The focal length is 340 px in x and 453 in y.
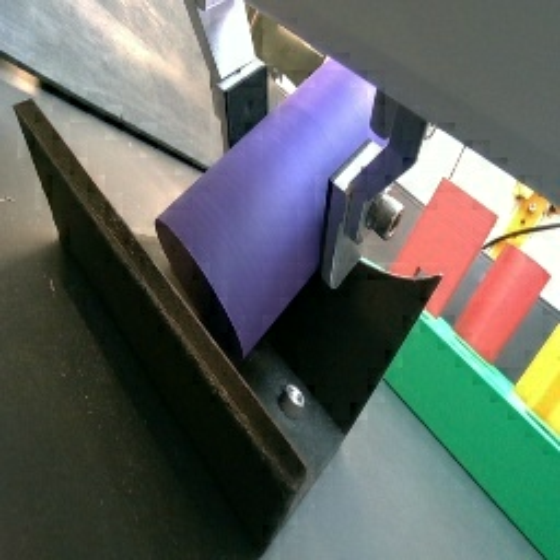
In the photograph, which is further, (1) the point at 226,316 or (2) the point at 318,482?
(2) the point at 318,482

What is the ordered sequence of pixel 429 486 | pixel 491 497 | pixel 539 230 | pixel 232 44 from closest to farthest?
pixel 232 44
pixel 429 486
pixel 491 497
pixel 539 230

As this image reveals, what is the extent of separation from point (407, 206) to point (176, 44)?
39.4cm

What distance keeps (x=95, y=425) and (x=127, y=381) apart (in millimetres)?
19

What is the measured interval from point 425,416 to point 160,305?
250 millimetres

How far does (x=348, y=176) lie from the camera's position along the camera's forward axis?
109 mm

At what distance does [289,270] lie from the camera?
0.115 m

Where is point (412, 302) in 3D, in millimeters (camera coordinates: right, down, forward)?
(59, 7, 144)

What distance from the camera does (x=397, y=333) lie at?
0.147 m

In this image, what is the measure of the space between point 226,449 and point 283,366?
85 mm

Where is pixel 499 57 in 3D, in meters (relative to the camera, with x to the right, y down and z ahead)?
(0.035, -0.026, 0.053)

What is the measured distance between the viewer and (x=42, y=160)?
0.340ft

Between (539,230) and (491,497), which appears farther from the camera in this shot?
(539,230)

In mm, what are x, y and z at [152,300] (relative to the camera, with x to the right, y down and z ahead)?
(-28, 4, 79)

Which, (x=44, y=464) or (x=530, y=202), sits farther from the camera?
(x=530, y=202)

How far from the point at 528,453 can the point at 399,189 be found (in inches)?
15.67

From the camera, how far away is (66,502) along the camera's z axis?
7.2 centimetres

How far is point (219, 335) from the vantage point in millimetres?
122

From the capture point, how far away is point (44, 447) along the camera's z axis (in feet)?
0.254

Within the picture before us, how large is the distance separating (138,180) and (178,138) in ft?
0.489

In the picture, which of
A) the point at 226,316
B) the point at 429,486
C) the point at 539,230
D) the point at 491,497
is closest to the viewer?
the point at 226,316

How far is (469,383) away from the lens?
0.254 m

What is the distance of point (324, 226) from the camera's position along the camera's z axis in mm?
120
